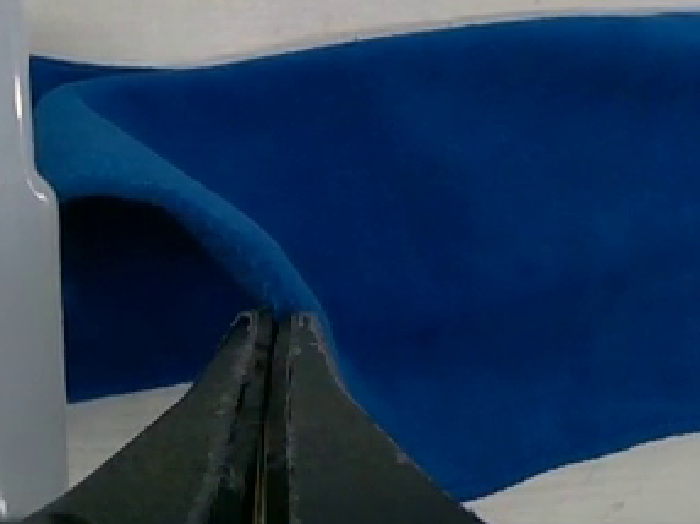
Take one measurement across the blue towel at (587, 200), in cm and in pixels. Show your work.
Actual span ≈ 13.4 cm
Edges: (565, 17), (618, 449)
Span in pixels = sqrt((618 - 565)^2 + (449 - 17)^2) = 435 px
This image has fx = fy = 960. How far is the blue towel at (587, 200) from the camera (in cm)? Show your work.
Depth = focal length * actual span / span in pixels = 960 * 13.4 / 435 = 29.6 cm
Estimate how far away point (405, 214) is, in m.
0.27
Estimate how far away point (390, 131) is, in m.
0.27
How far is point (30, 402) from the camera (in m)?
0.15
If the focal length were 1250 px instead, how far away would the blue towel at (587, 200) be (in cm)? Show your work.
Depth = focal length * actual span / span in pixels = 1250 * 13.4 / 435 = 38.5 cm
